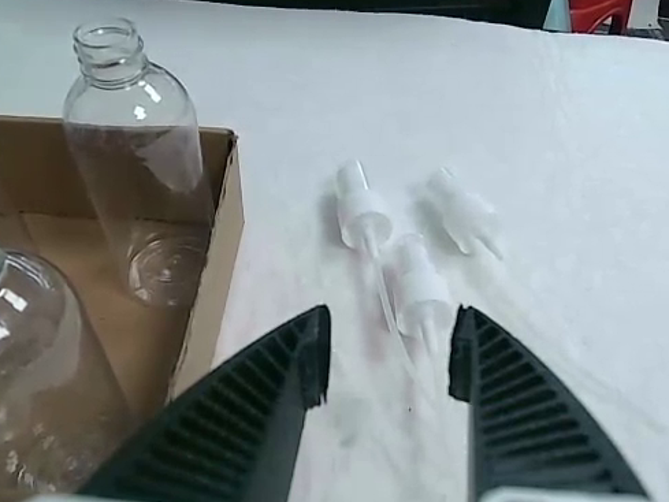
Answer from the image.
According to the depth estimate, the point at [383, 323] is 259 mm from the camera.
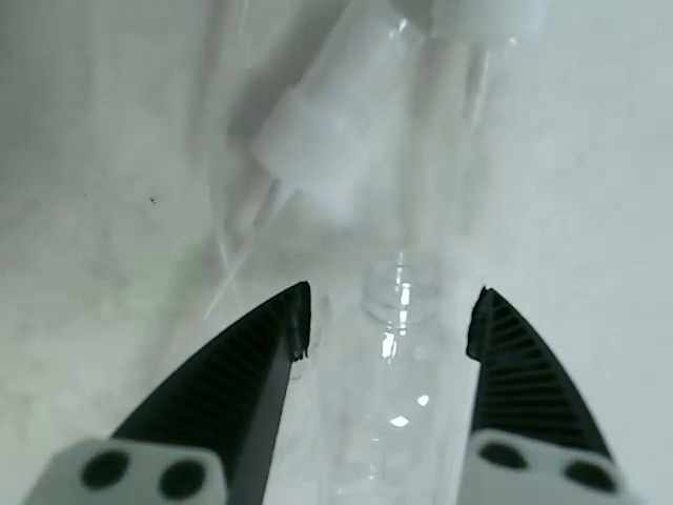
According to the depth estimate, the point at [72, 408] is 169 mm from the camera.
